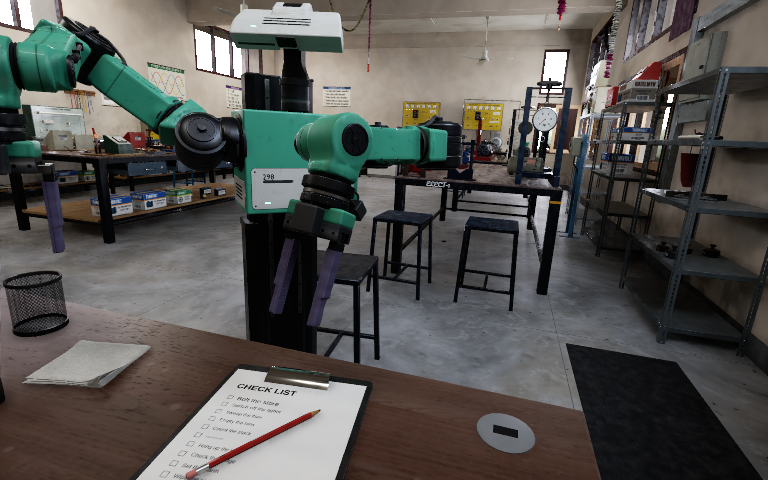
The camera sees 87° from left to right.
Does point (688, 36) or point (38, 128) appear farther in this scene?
point (38, 128)

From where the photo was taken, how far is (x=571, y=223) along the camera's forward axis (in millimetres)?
4916

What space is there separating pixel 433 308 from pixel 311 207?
232.8 cm

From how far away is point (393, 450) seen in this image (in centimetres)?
50.6

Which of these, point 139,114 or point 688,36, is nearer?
point 139,114

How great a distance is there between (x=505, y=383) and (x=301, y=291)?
1246 mm

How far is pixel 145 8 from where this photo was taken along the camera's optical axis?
7353mm

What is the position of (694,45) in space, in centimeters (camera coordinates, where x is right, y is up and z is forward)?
(248.1, 155.4, 325.7)

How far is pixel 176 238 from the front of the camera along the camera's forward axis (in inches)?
162.28

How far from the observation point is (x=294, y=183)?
0.868 meters

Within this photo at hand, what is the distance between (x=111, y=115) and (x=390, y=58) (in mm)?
6436

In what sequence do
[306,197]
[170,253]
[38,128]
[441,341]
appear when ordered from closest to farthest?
[306,197]
[441,341]
[170,253]
[38,128]

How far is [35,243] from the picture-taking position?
12.271 ft

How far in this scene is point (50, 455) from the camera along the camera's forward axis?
0.474 metres

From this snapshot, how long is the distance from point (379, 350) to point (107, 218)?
10.345ft

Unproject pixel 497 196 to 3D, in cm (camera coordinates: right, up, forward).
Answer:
(230.8, 88.4, 828.7)

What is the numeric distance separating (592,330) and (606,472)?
1.232m

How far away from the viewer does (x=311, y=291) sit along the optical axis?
1.151 metres

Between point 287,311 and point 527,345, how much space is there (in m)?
1.628

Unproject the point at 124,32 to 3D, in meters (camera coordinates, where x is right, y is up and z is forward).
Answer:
(-4.470, 3.575, 7.022)

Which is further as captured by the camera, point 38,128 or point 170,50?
point 170,50

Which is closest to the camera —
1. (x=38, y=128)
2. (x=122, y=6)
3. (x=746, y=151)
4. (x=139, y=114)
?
(x=139, y=114)

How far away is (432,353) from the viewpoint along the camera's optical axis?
215.8cm
